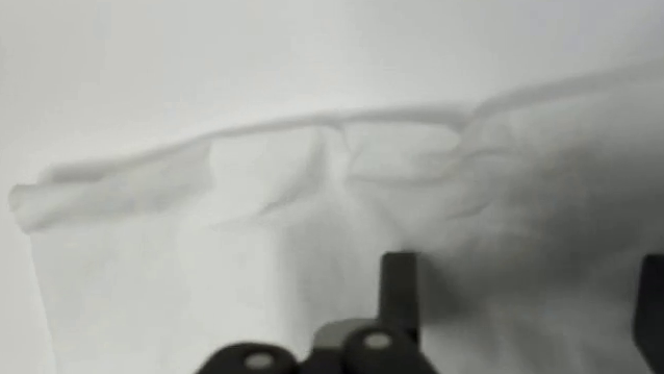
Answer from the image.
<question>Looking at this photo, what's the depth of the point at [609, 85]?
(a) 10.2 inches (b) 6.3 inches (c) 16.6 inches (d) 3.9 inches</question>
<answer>(b) 6.3 inches</answer>
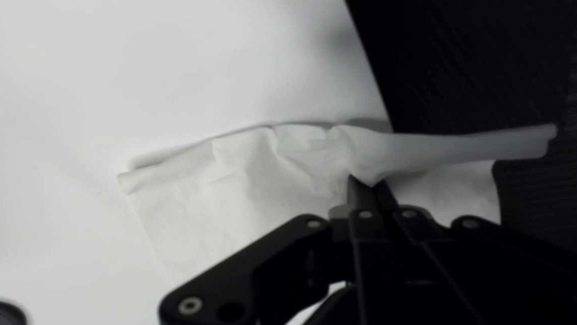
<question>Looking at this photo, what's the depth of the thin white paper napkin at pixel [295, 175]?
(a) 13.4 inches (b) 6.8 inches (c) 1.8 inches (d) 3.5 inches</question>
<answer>(b) 6.8 inches</answer>
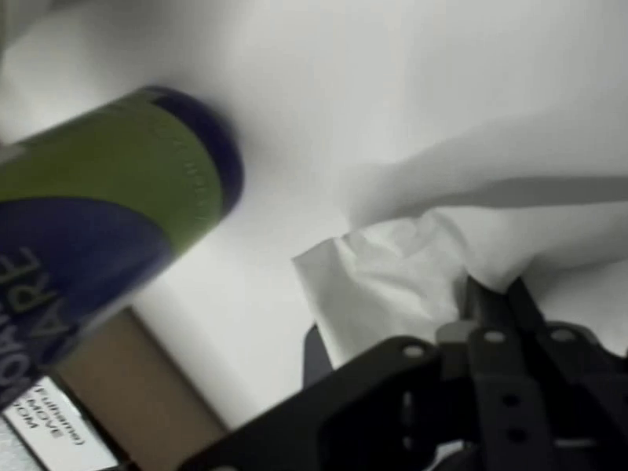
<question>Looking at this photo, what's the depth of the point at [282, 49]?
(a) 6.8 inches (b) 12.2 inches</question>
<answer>(a) 6.8 inches</answer>
